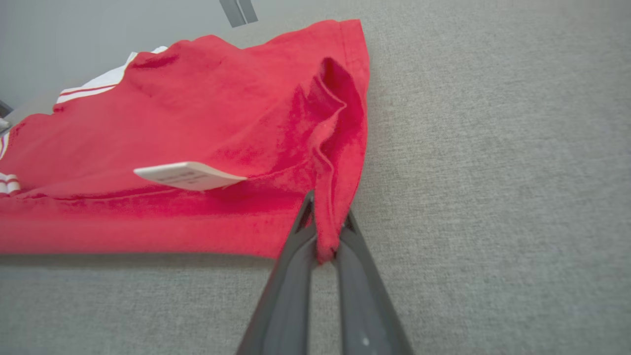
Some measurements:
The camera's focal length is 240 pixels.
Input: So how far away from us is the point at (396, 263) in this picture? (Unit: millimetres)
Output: 116 millimetres
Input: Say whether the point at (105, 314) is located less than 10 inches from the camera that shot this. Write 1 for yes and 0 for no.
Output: 1
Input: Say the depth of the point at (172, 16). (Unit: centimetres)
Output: 63.4 centimetres
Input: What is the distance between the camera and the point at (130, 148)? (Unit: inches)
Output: 7.9 inches
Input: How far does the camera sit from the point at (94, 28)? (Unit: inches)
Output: 25.7 inches
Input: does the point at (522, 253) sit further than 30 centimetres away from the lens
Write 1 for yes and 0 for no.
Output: 0
